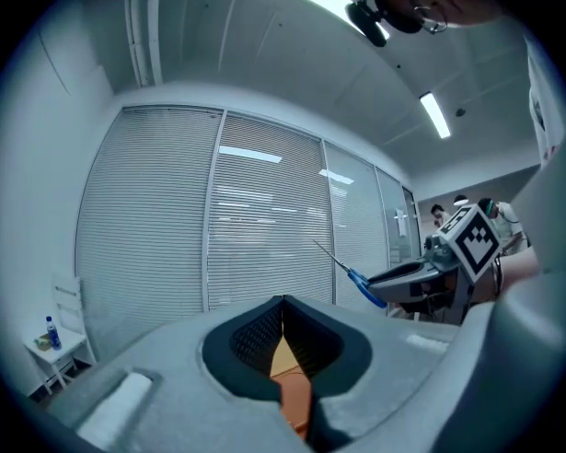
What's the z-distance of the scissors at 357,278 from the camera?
approximately 18.4 cm

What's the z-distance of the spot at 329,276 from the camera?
approximately 125.2 cm

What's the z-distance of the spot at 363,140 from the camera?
approximately 200.8 cm

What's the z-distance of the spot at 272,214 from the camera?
approximately 112.1 cm

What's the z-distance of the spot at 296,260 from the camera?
approximately 114.1 cm

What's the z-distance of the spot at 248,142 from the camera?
approximately 114.3 cm

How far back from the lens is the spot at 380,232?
approximately 173.2 cm

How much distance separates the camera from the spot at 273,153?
approximately 122.9 cm

